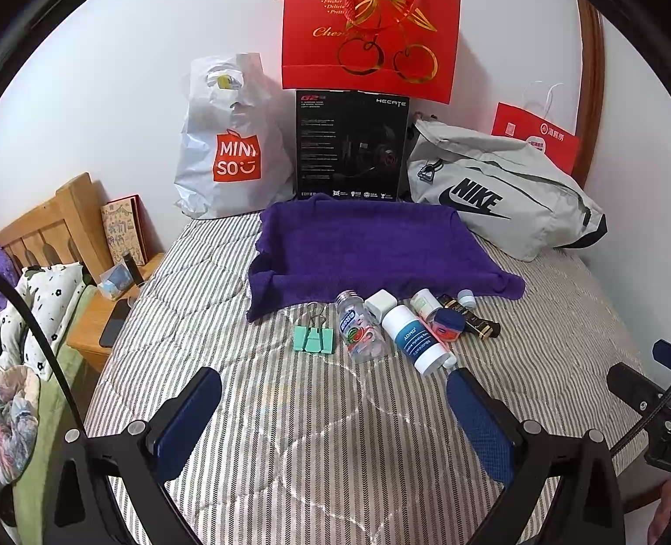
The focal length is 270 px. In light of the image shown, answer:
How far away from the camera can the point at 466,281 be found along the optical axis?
0.324m

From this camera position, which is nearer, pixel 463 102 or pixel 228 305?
pixel 228 305

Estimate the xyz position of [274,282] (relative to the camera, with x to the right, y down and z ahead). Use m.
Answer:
(-0.071, 0.012, 0.310)

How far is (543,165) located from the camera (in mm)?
354

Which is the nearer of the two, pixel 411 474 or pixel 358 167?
pixel 411 474

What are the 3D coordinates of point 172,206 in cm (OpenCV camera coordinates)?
(-46.0, -19.5, 64.5)

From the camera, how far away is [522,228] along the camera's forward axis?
15.32 inches

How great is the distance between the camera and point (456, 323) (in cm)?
26.9

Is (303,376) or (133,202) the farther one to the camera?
(133,202)

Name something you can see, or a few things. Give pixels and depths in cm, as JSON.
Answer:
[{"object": "purple towel", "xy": [365, 247], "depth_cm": 41.9}, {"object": "green binder clip", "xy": [314, 337], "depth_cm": 27.6}]

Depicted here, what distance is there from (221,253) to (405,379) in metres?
0.334

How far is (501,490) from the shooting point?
0.149 metres

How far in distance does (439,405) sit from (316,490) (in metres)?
0.141

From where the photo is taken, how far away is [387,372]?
259 millimetres

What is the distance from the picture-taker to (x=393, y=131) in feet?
1.504

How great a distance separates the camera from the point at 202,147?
15.99 inches

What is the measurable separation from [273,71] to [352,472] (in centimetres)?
64.3

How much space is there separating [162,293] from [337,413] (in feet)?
0.986
